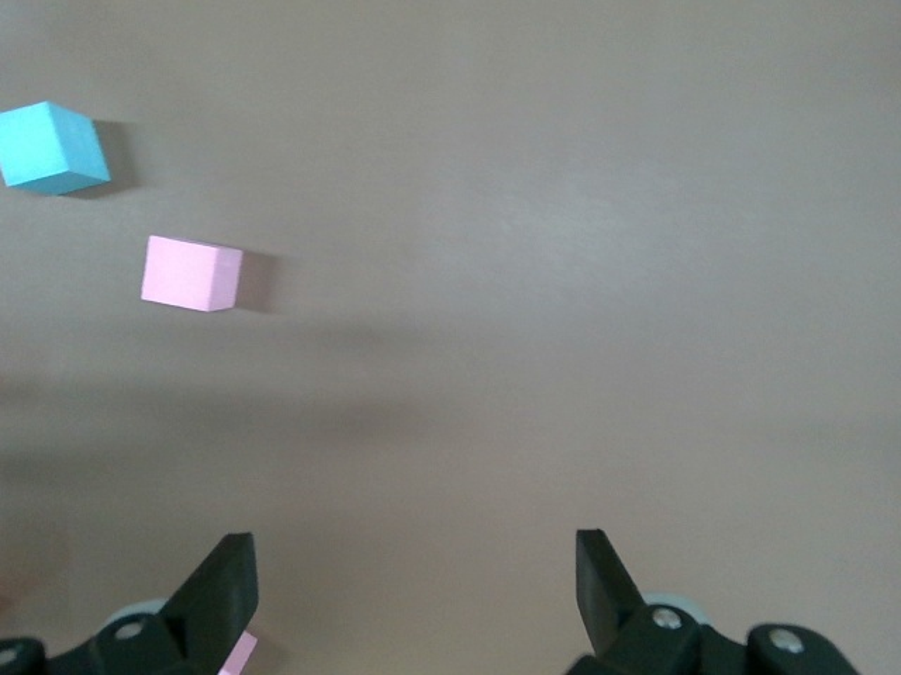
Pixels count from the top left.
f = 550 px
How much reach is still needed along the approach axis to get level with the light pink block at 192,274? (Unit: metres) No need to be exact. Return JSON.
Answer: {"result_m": 0.34}
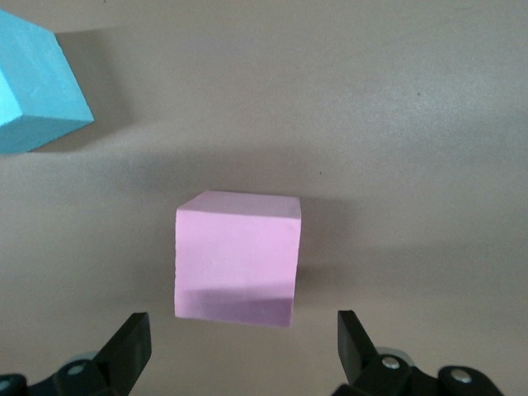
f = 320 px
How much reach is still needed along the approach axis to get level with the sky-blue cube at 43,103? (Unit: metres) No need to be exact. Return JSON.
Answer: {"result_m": 0.02}
